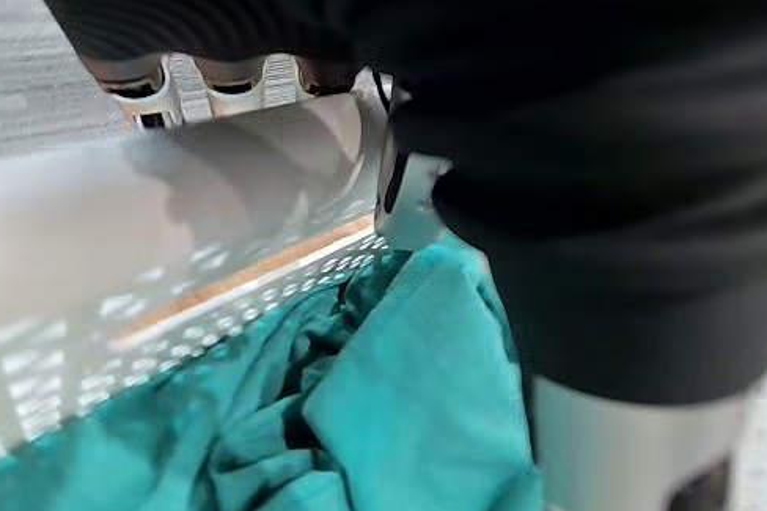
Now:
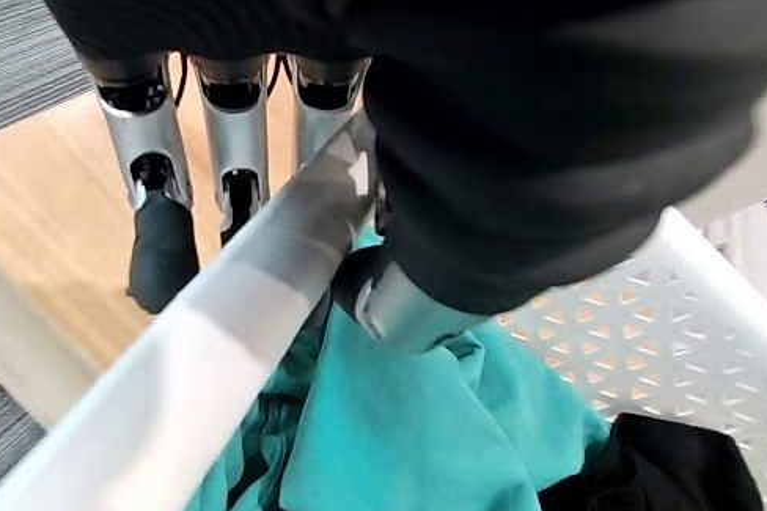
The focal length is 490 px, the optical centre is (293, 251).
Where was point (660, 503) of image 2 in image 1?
out of view
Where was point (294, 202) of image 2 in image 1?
moved
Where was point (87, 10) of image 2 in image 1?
on the gripper
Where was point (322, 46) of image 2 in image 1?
on the gripper
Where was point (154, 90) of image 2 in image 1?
on the gripper
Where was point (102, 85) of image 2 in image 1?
on the gripper
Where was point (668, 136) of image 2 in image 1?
on the gripper
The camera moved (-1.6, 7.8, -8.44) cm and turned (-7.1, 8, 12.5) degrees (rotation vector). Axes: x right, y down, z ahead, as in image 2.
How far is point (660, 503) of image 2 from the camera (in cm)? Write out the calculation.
Same point in image 1: out of view, so can't triangulate
Depth ~ 20.2 cm
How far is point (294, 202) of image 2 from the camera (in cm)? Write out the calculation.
Same point in image 1: it moved, so can't triangulate
Depth ~ 10.7 cm
